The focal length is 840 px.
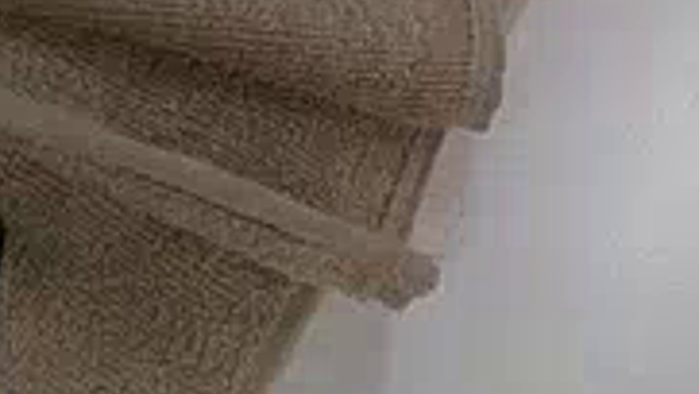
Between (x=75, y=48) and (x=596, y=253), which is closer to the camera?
(x=75, y=48)

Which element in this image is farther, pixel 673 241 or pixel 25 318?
pixel 673 241

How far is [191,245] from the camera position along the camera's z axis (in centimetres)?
19.7

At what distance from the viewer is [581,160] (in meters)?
0.25

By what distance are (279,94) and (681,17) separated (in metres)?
0.14

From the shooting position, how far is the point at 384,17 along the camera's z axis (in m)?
0.20

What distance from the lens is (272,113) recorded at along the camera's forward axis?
8.12 inches

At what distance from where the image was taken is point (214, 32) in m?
0.19

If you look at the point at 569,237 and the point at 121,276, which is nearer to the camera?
the point at 121,276

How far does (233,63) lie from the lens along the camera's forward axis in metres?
0.20

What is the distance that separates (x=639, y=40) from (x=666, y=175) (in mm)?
43

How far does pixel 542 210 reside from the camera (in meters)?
0.24

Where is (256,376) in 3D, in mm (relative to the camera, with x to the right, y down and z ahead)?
(-21, 40, 195)

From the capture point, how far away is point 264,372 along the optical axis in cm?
19.6

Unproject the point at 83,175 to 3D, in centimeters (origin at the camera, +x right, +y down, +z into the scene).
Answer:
(-6.3, -0.5, 19.5)

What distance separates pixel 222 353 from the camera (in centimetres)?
19.4

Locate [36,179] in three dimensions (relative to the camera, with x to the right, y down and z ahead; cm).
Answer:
(-7.4, -0.4, 19.6)

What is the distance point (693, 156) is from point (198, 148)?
0.15 metres

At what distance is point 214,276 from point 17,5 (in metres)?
0.08

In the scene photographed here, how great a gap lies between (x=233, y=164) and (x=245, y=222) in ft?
0.05
